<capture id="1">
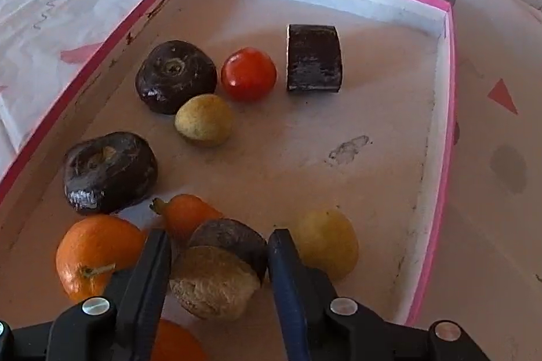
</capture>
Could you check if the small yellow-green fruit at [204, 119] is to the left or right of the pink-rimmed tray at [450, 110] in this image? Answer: left
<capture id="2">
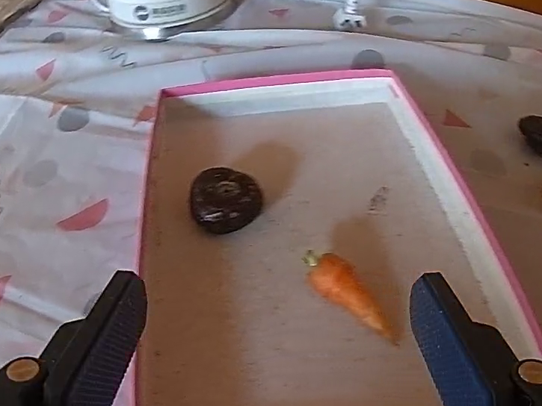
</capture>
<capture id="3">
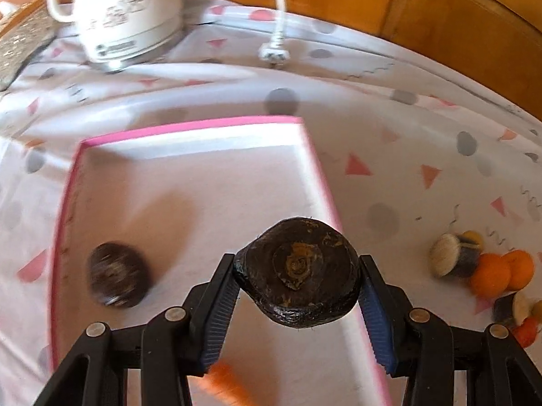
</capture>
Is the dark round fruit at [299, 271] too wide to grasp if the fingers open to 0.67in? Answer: yes
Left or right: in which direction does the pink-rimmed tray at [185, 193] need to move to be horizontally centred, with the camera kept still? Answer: right
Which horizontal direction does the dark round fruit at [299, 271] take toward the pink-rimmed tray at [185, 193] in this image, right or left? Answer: left
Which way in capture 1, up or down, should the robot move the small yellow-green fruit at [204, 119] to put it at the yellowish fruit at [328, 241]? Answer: down
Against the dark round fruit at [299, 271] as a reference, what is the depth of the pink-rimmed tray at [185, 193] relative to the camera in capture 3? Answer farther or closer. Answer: farther
